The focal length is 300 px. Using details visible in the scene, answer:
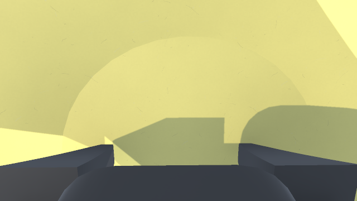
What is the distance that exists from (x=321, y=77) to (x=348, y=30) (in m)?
0.02

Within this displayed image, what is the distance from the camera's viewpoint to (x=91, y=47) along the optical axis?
0.414 ft

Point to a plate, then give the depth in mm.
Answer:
(178, 78), 134 mm

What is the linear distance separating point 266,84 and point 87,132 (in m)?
0.09

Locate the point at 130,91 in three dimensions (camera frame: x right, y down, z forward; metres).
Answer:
(-0.022, -0.004, 0.136)

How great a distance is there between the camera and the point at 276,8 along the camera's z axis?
118 millimetres

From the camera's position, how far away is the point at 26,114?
0.13m

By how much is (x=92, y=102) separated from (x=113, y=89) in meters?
0.01

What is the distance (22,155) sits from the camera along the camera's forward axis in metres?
0.14

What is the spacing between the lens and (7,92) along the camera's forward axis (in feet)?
0.41

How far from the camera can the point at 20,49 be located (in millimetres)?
120

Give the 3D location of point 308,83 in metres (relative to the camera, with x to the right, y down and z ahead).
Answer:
(0.058, -0.008, 0.133)

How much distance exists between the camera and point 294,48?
126 mm

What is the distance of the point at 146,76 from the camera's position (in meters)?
0.13
